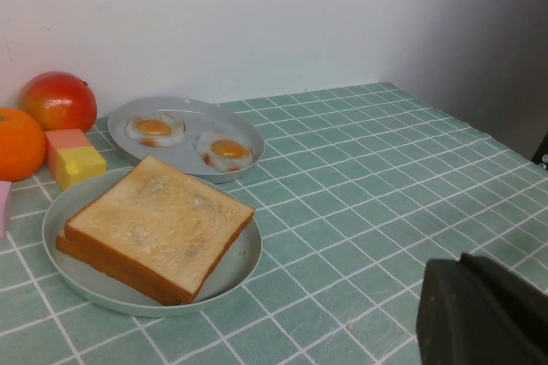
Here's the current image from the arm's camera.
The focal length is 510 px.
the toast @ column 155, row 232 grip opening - 11.2 centimetres
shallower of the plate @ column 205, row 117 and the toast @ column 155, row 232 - The toast
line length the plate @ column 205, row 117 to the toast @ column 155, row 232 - 30.6 centimetres
